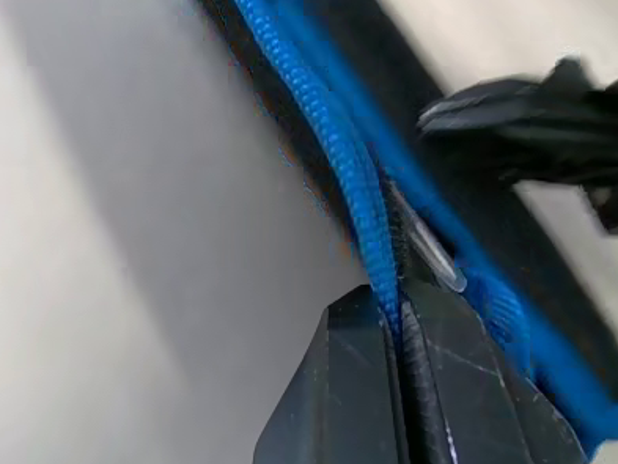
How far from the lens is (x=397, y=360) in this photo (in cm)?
7.7

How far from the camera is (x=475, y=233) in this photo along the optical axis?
18.8 centimetres

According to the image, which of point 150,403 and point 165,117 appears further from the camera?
point 165,117

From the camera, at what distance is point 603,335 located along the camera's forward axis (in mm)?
195

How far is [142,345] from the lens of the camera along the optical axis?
13.2 cm

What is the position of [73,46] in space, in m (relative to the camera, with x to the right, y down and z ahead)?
(-0.061, -0.048, 0.162)

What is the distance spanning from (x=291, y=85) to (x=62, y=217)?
0.209 ft

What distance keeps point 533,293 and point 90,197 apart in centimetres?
13.0

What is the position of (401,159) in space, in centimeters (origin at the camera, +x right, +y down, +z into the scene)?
(2.9, -2.2, 19.1)

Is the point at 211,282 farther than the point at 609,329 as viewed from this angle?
No

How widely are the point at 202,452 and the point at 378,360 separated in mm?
70

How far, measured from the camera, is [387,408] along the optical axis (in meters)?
0.066

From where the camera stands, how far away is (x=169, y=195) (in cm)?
15.3

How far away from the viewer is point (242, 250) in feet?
0.508

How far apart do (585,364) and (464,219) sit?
0.187 feet

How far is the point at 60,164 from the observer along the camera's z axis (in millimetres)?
143

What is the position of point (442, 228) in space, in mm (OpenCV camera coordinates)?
(40, -1, 183)

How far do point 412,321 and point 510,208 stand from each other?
0.139 meters

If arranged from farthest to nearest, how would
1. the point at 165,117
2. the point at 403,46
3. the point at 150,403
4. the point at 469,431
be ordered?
the point at 403,46 → the point at 165,117 → the point at 150,403 → the point at 469,431

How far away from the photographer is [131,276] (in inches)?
5.44

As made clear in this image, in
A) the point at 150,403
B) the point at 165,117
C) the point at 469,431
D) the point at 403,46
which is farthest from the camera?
the point at 403,46

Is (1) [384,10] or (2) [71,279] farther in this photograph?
(1) [384,10]

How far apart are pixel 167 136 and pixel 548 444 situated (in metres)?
0.126
